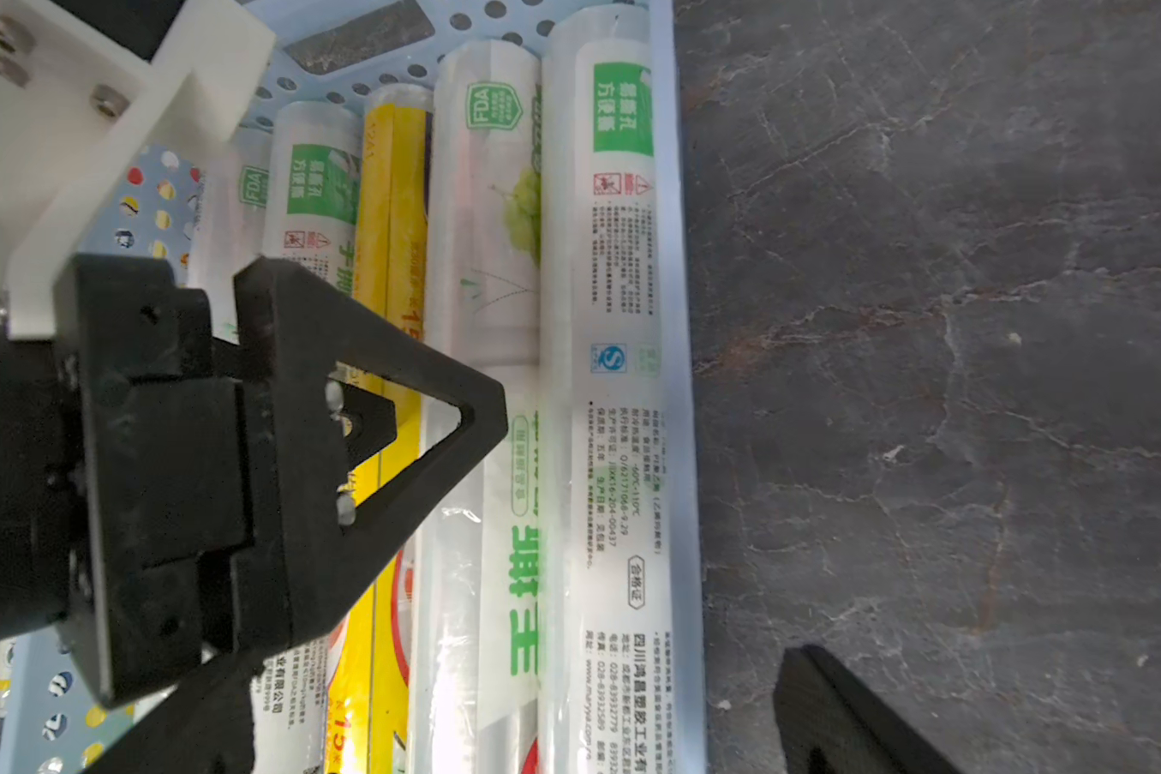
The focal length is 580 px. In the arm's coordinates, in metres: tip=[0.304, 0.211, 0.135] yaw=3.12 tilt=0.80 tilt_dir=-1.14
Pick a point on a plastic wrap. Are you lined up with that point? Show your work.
Plastic wrap: pixel (475, 683)
Going straight down, the gripper lands at: (627, 626)
Offset right in the image: about -0.054 m
Offset up in the image: about -0.020 m
Image right, in the arm's axes = (cos(yaw), sin(yaw)) = (cos(3.12), sin(3.12)) = (-1.000, 0.022)
Image up, in the arm's axes = (-sin(yaw), cos(yaw)) = (-0.022, -1.000)
Move = offset right * image right + offset up * image up = -0.054 * (-1.000, 0.022) + (-0.020) * (-0.022, -1.000) = (0.054, 0.019) m
Goal = tip + move = (0.304, 0.211) + (0.054, 0.019) = (0.358, 0.230) m
Distance to move = sqrt(0.054^2 + 0.019^2) = 0.057 m
Lined up (within 0.02 m)? 0.057 >= 0.02, so no
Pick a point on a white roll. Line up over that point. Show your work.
White roll: pixel (606, 555)
Going straight down, the gripper lands at: (627, 626)
Offset right in the image: about -0.005 m
Offset up in the image: about 0.019 m
Image right, in the arm's axes = (cos(yaw), sin(yaw)) = (cos(3.12), sin(3.12)) = (-1.000, 0.022)
Image up, in the arm's axes = (-sin(yaw), cos(yaw)) = (-0.022, -1.000)
Move = offset right * image right + offset up * image up = -0.005 * (-1.000, 0.022) + 0.019 * (-0.022, -1.000) = (0.005, -0.019) m
Goal = tip + move = (0.304, 0.211) + (0.005, -0.019) = (0.309, 0.192) m
Distance to move = sqrt(0.005^2 + (-0.019)^2) = 0.01965 m
Lined up already (within 0.02 m)? 0.01965 < 0.02, so yes
